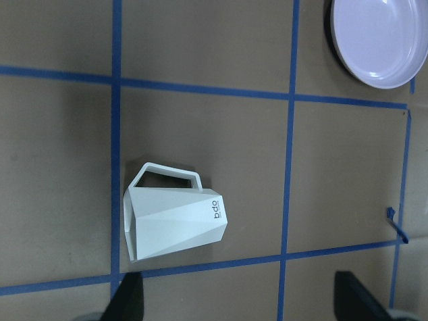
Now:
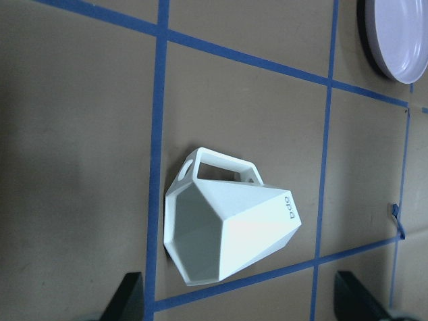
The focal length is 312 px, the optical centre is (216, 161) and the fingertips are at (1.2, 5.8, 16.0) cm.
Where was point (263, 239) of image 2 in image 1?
[179, 233]
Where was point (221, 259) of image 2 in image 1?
[137, 246]
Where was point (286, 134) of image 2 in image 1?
[241, 146]
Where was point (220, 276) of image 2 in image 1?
[137, 257]
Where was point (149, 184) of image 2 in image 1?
[111, 189]
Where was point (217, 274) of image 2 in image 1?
[136, 255]
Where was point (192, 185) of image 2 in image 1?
[128, 192]
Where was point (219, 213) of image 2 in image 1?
[135, 213]
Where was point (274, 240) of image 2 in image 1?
[191, 235]
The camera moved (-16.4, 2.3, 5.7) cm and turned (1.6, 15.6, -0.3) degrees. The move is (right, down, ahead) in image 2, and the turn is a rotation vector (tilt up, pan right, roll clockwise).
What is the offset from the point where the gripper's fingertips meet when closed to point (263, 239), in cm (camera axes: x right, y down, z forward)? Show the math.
Match in image 1: (179, 233)
Lens distortion: small
Without the rotation = (179, 233) rotated by (-1.6, -15.6, 0.3) degrees = (87, 248)
Shift in x = 87 - 263 = -176 px
Pixels from centre = 87 - 216 = -129 px
Depth = (focal length * move right - pixels from centre * move ahead) / shift = (312 * (-16.4) - (-129) * 5.7) / (-176) = (-5116.8 - (-735.3)) / (-176) = -4381.5 / (-176) = 24.9 cm
Right of the camera = (x - centre x) * depth / focal length = (263 - 216) * 24.9 / 312 = 3.8 cm
Down from the camera = (y - centre y) * depth / focal length = (239 - 161) * 24.9 / 312 = 6.2 cm
Offset = (right, down, depth) - fingertips = (3.8, 6.2, 24.9) - (1.2, 5.8, 16.0) = (2.6, 0.4, 8.9) cm
Would the fingertips close on that exact spot? no
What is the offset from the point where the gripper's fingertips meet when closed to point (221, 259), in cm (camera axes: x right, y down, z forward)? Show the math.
Match in image 1: (137, 246)
Lens distortion: small
Without the rotation = (137, 246) rotated by (-1.6, -15.6, 0.3) degrees = (35, 265)
Shift in x = 35 - 221 = -186 px
Pixels from centre = 35 - 216 = -181 px
Depth = (focal length * move right - pixels from centre * move ahead) / shift = (312 * (-16.4) - (-181) * 5.7) / (-186) = (-5116.8 - (-1031.7)) / (-186) = -4085.1 / (-186) = 22.0 cm
Right of the camera = (x - centre x) * depth / focal length = (221 - 216) * 22.0 / 312 = 0.4 cm
Down from the camera = (y - centre y) * depth / focal length = (259 - 161) * 22.0 / 312 = 6.9 cm
Offset = (right, down, depth) - fingertips = (0.4, 6.9, 22.0) - (1.2, 5.8, 16.0) = (-0.8, 1.1, 6.0) cm
Would the fingertips close on that exact spot? no
